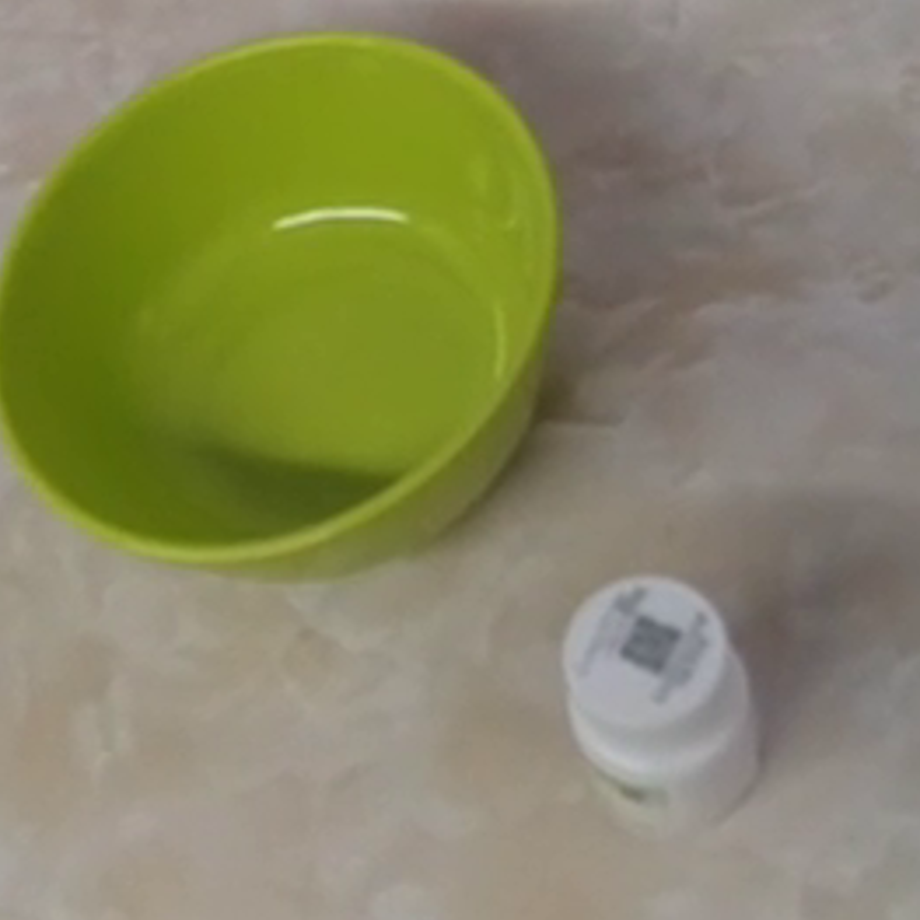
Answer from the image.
To put the bowl located at (271,313) dead centre, is aiming the camera a bit more to the right the correct fix?
A: yes
B: no
B
Suppose the length of the small white bottle located at (652,673) minus the length of the bowl located at (271,313) came out below zero. Must something have gone wrong?
A: no
B: yes
A
